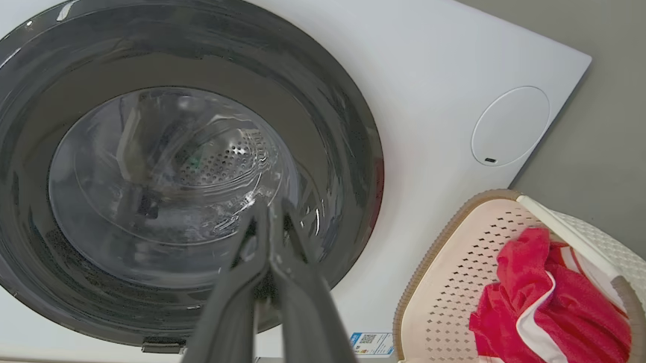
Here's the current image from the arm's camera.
- Give me the range from the camera to the spot at (97, 265).
A: 0.210 meters
B: 0.449 meters
C: 0.960 meters
- B
- So how much further back is the spot at (173, 104) than the spot at (288, 57), then?
A: 0.127 meters
B: 0.058 meters
- B
- Which of the spot at (541, 51) and the spot at (345, 257) is the camera farther from?
A: the spot at (541, 51)
B: the spot at (345, 257)
- B
